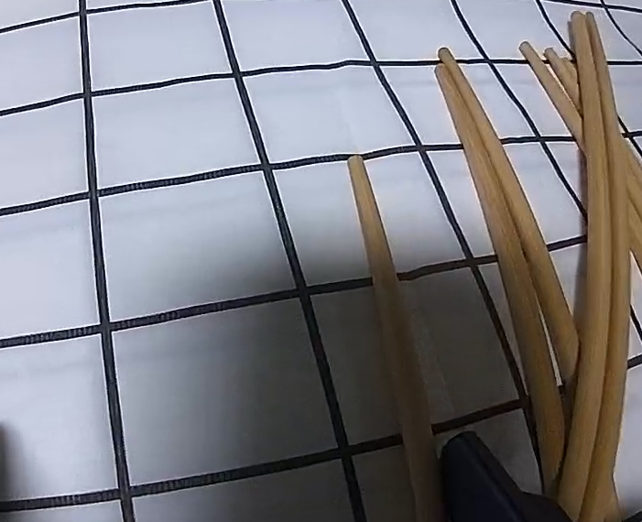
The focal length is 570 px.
1. Based on this photo, what's the distance between the spot at column 365, row 110 and the spot at column 81, row 42?
(A) 96mm (B) 45mm
(A)
2. Based on this photo, what's the distance between the spot at column 94, row 374 and the spot at column 294, row 311?
(A) 13mm (B) 49mm (C) 26mm
(B)
3. Based on this photo, what's the distance between the spot at column 288, row 298 and the spot at column 548, row 238?
(A) 79mm (B) 126mm
(A)
4. Can you tell how far the spot at column 294, row 311 is from the camera?
(A) 132mm (B) 272mm (C) 559mm
(A)
5. Distance of the spot at column 411, row 385 from the lens?
(A) 127mm (B) 195mm
(A)
